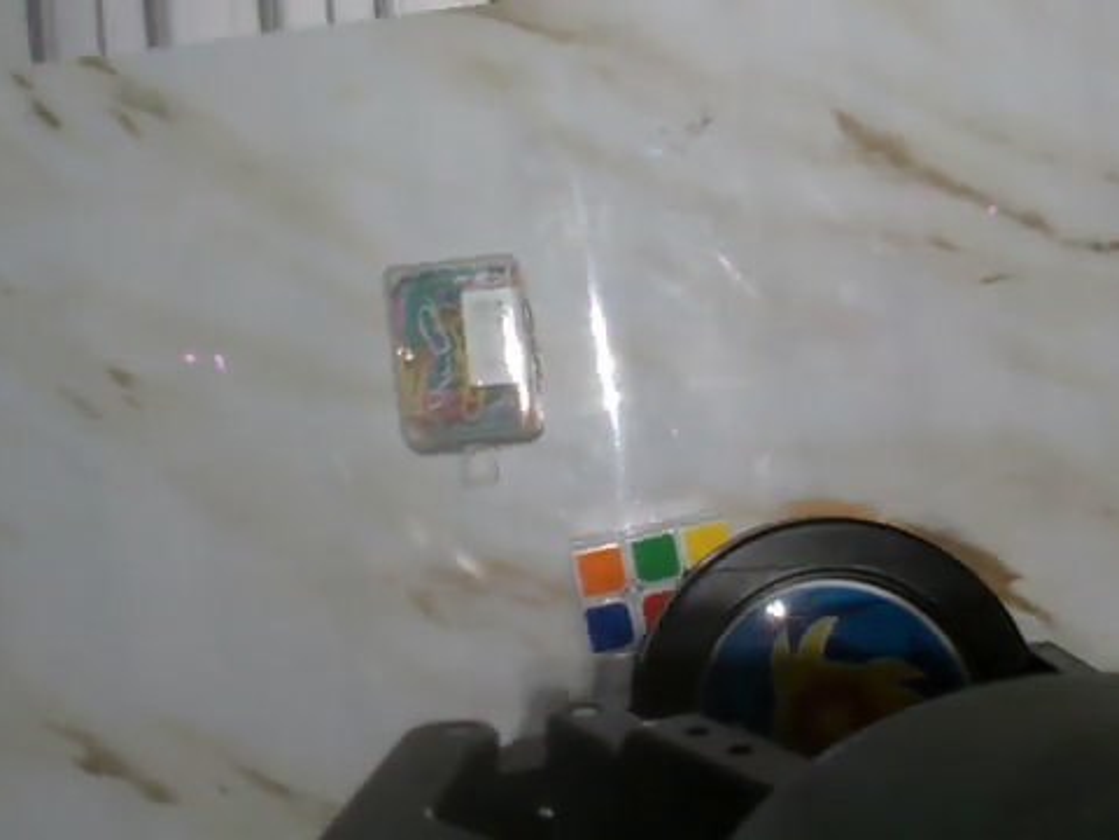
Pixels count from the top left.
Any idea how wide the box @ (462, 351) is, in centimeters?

5.3 centimeters, roughly.

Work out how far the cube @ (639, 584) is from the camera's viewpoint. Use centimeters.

It's roughly 35.9 centimeters from the lens.

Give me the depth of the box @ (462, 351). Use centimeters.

It's 39.7 centimeters away.

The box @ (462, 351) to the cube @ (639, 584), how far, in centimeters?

About 11.3 centimeters apart.

